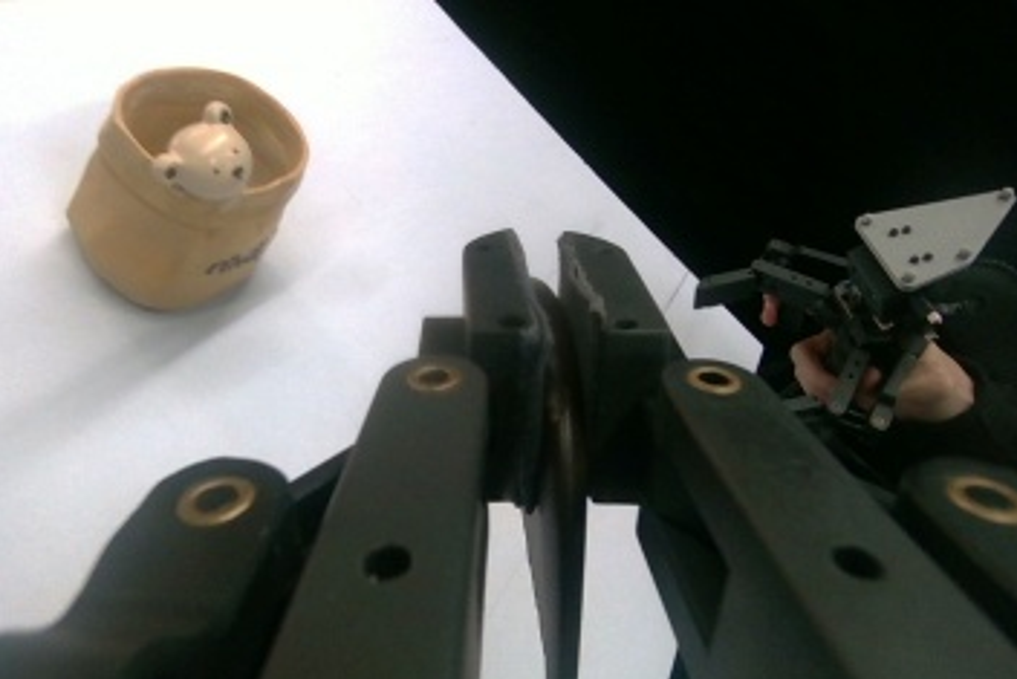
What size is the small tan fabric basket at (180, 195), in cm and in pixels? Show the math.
Real size ≈ 10.6 cm
Edge pixels: (136, 301), (235, 76)
Size in pixels = √((235 − 136)² + (301 − 76)²) = 246 px
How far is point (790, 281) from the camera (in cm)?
40.3
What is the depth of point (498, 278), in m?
0.102
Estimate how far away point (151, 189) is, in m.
0.231
